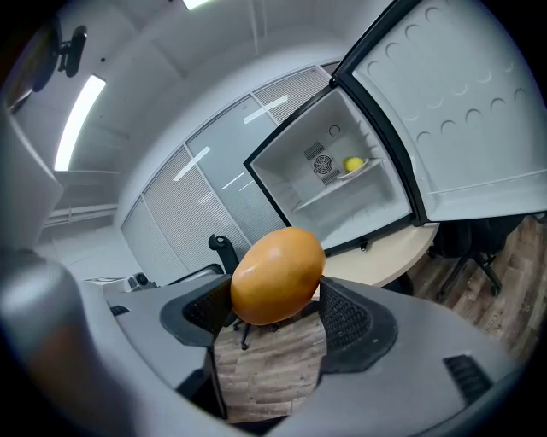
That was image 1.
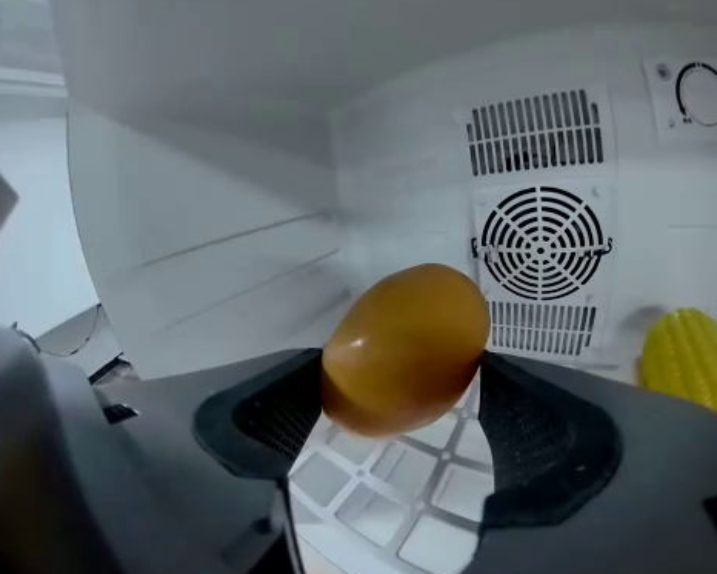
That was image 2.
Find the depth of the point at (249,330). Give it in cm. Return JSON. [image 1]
{"result_cm": 118}
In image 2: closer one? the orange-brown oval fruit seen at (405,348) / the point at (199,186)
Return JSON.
{"result": "orange-brown oval fruit seen at (405,348)"}
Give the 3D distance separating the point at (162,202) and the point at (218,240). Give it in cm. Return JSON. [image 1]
{"result_cm": 110}
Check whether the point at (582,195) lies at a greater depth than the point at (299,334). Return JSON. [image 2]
{"result": false}
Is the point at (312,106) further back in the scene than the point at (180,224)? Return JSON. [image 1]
{"result": false}
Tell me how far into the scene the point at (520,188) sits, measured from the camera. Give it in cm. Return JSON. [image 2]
{"result_cm": 11}
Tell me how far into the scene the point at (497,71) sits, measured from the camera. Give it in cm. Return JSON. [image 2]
{"result_cm": 8}
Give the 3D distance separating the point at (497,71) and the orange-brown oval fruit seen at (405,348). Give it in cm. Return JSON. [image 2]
{"result_cm": 16}
